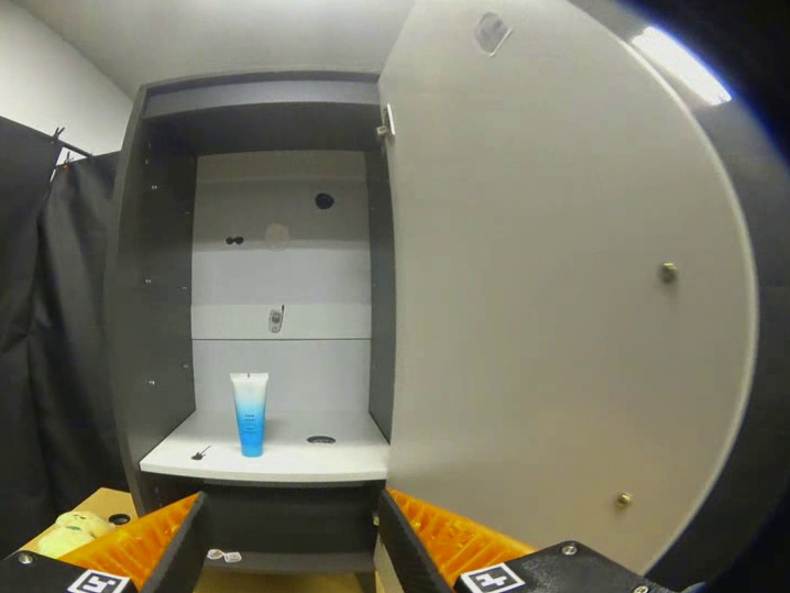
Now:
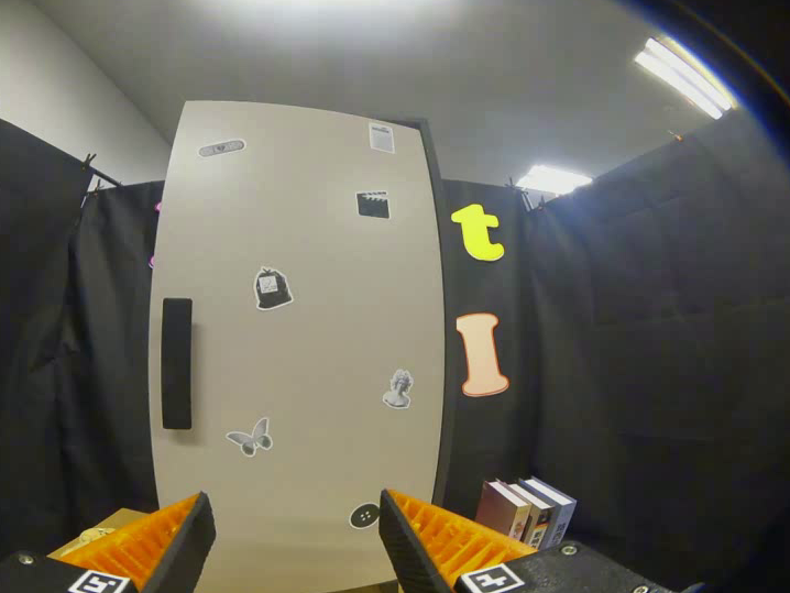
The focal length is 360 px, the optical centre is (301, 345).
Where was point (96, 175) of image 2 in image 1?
[65, 148]
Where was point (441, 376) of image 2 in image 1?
moved
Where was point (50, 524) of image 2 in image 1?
[33, 507]
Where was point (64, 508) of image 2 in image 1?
[45, 490]
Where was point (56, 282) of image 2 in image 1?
[25, 258]
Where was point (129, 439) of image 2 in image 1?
[105, 415]
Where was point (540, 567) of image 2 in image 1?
on the gripper
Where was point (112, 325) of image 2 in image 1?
[83, 298]
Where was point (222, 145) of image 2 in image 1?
moved
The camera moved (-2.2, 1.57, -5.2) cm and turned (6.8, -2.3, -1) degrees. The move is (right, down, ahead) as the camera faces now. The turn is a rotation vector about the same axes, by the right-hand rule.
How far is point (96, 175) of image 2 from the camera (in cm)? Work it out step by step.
Same point in image 1: (65, 148)
Lens distortion: too large to triangulate
Depth by eye ≈ 126.0 cm
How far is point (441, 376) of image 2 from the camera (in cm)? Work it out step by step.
Same point in image 1: it moved, so can't triangulate
Depth by eye ≈ 38.1 cm
